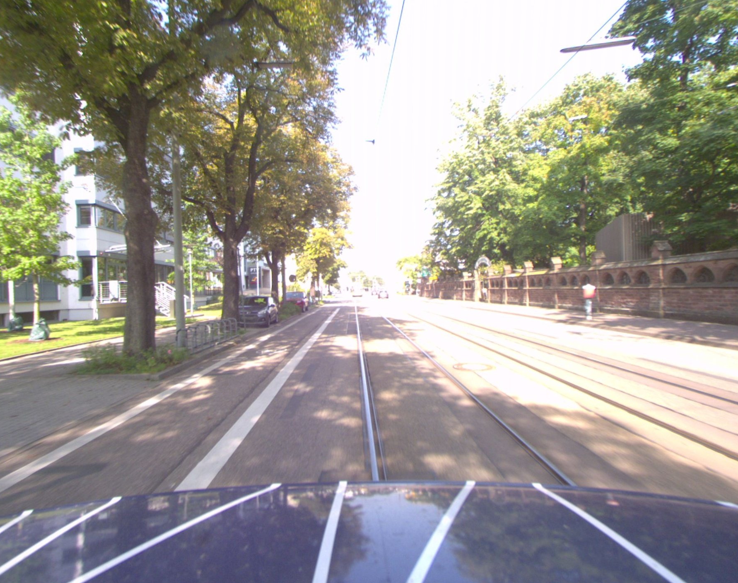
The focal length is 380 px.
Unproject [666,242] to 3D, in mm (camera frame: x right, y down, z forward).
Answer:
(10808, -1797, 14554)

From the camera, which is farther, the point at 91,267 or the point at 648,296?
the point at 91,267

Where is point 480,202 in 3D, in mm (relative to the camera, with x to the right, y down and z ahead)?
(9805, -7932, 34527)

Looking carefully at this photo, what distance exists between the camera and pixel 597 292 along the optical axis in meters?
17.9

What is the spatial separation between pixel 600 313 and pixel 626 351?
9681mm

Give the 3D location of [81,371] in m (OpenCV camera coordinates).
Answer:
(-6.41, 1.79, 7.96)

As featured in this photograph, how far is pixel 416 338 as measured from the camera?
1215 centimetres

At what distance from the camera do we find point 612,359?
8392 mm

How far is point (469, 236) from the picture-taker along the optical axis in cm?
4355

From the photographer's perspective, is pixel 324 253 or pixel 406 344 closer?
pixel 406 344

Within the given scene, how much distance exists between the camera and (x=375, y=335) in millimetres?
13071

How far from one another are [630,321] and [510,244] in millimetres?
20093

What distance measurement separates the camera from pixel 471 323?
16.6 meters

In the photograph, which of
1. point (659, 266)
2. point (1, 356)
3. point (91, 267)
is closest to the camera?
point (1, 356)

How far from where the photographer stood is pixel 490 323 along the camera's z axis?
1659 centimetres

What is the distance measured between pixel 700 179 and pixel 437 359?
13.5 meters

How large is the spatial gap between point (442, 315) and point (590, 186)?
2212 centimetres

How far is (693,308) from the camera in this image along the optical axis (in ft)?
43.3

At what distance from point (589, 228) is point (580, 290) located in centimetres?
1136

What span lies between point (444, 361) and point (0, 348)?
13065 mm

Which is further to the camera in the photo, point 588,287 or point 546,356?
point 588,287

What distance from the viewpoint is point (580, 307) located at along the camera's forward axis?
19.3 m

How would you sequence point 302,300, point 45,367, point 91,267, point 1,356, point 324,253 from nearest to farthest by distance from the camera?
1. point 45,367
2. point 1,356
3. point 91,267
4. point 302,300
5. point 324,253
